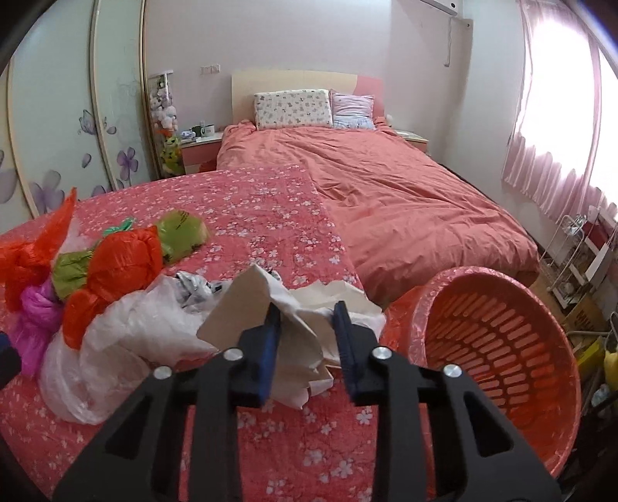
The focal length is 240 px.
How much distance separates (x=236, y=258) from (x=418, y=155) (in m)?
1.690

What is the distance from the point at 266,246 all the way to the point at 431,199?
93.3 cm

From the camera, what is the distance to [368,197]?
90.3 cm

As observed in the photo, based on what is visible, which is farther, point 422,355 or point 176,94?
point 176,94

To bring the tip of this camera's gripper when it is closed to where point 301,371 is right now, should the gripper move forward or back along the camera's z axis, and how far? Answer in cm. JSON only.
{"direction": "back", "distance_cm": 2.0}

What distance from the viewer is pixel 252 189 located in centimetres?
34.8

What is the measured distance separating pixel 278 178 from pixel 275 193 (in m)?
0.057

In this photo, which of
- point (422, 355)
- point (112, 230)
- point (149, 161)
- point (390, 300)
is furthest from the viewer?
point (149, 161)

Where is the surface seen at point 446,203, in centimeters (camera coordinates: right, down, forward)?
(62.0, -21.9, 91.8)

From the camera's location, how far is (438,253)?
2.071 ft

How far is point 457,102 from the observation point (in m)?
2.146

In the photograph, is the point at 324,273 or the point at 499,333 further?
the point at 499,333

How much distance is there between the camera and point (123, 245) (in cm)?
14.7

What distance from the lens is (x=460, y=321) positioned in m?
0.273

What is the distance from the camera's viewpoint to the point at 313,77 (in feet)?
5.923

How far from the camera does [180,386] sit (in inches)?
2.44

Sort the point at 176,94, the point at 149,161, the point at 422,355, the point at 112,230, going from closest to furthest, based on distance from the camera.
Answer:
the point at 422,355 → the point at 112,230 → the point at 176,94 → the point at 149,161

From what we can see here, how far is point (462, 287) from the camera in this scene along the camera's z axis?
0.232 metres

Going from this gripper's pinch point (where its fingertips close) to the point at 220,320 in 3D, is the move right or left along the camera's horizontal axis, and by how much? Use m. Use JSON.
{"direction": "left", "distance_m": 0.050}

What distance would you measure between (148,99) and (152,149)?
551 millimetres

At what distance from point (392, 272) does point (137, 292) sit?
0.567 m

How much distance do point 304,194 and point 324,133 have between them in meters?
1.651

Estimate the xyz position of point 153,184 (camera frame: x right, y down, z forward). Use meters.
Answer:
(-0.306, -0.136, 0.383)

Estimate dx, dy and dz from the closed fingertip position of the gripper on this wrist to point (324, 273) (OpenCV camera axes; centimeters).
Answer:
(1.4, -1.7, 9.1)

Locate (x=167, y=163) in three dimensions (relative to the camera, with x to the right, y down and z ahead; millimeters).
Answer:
(-1388, -880, 1929)

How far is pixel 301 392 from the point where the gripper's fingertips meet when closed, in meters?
0.043
